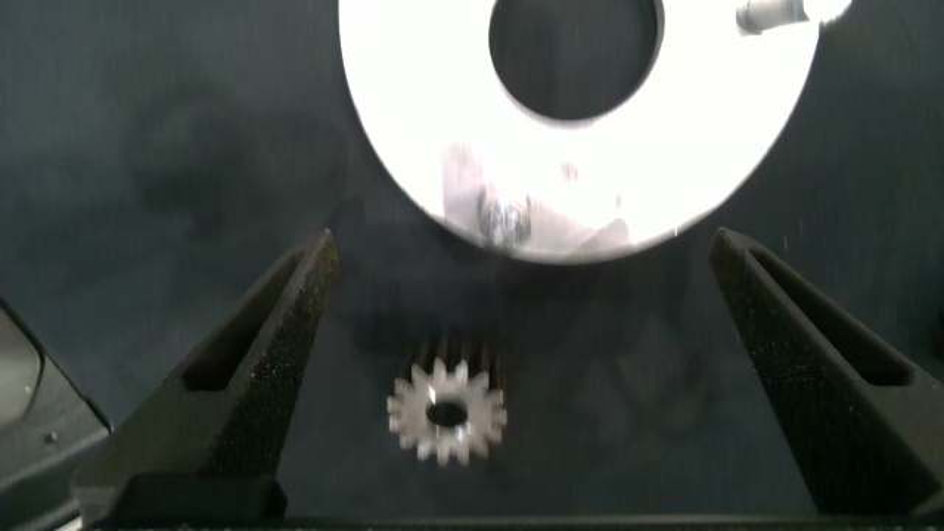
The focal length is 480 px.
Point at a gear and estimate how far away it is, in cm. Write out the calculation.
Location: (447, 412)
Endpoints: (442, 340), (450, 455)
Span in pixels = sqrt((450 - 442)**2 + (455 - 340)**2) = 115 px
True span ~ 4.1 cm
Depth = focal length * true span / span in pixels = 480 * 4.1 / 115 = 17.1 cm
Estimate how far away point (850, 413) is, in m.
0.07
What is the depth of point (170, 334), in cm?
18.8
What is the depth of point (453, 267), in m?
0.17
